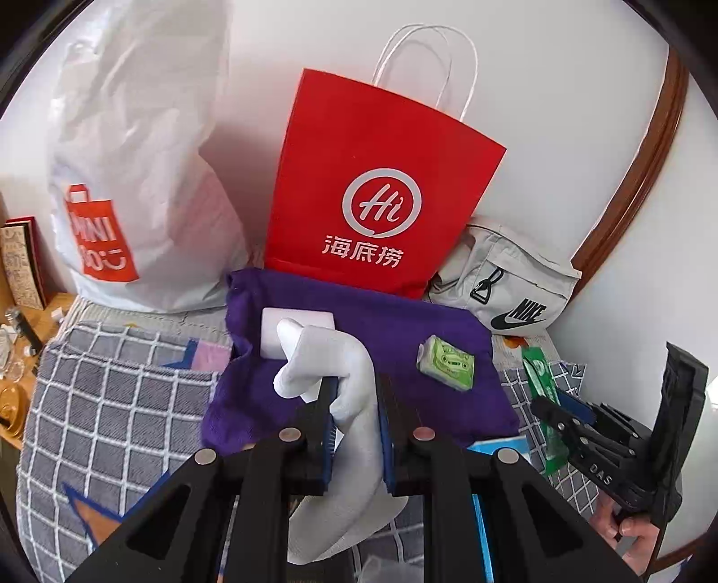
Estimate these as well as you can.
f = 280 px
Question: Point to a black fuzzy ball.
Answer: no black fuzzy ball visible

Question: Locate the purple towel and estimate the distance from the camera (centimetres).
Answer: [372, 314], 36.7 centimeters

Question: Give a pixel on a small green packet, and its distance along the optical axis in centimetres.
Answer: [445, 362], 33.7 centimeters

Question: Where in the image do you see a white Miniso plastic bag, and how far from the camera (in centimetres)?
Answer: [134, 179], 13.2 centimeters

